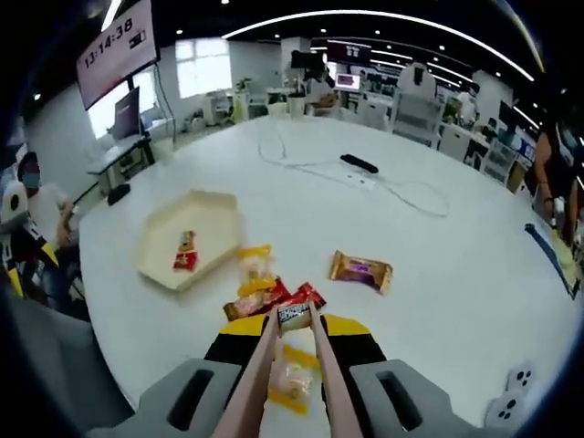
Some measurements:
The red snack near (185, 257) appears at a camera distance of 25 cm.
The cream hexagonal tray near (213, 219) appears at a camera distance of 33 cm.
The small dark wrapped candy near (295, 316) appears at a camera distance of 12 cm.
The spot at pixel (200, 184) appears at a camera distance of 43 cm.
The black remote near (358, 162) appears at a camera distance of 47 cm.
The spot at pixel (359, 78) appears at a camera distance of 202 cm.
